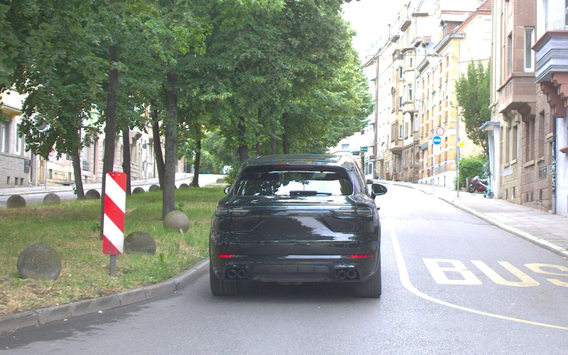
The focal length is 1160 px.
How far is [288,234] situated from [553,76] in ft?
81.0

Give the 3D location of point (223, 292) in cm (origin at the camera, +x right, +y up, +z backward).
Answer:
(-67, -126, -1283)

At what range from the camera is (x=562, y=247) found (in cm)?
2202

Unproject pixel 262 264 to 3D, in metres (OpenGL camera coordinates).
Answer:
(-0.23, -0.91, -12.20)

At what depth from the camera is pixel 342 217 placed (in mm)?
12185

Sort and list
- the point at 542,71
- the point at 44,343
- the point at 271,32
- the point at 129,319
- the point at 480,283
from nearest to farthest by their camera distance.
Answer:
the point at 44,343
the point at 129,319
the point at 480,283
the point at 271,32
the point at 542,71

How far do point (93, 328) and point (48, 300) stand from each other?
115cm

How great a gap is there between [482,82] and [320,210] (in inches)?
2734

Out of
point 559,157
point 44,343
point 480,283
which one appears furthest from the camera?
point 559,157

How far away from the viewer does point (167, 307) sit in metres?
12.7

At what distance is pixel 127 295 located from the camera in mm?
12731

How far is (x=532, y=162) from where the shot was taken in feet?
153

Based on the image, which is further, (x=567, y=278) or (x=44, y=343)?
(x=567, y=278)

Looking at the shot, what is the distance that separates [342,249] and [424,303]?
165cm

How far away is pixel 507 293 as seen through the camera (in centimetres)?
1438

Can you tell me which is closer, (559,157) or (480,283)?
(480,283)

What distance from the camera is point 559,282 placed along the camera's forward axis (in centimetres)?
1586

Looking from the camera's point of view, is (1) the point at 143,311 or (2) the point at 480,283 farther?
(2) the point at 480,283

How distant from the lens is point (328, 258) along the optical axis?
12147 mm

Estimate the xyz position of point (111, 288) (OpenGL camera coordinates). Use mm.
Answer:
(-1929, -1229, -12940)

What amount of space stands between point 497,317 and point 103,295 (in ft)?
13.8

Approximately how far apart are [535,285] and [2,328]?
25.0 ft

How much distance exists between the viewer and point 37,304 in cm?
1134
